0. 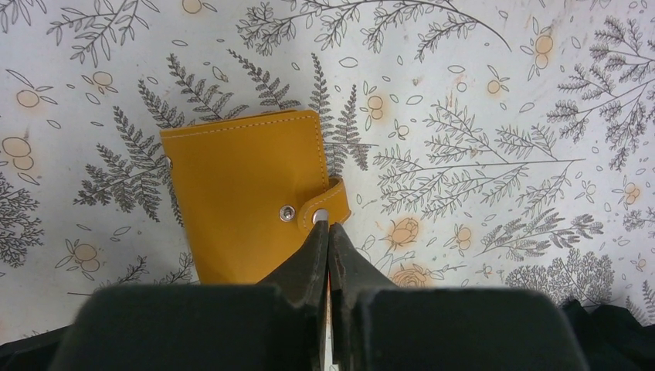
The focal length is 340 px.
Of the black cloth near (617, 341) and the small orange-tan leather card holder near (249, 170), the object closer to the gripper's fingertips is the small orange-tan leather card holder.
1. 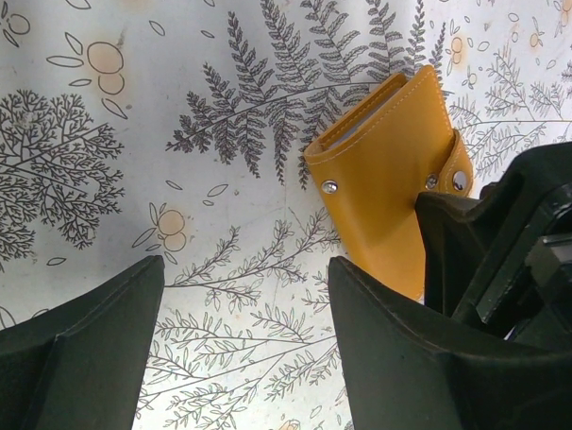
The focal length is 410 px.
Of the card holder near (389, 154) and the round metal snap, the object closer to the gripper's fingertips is the round metal snap.
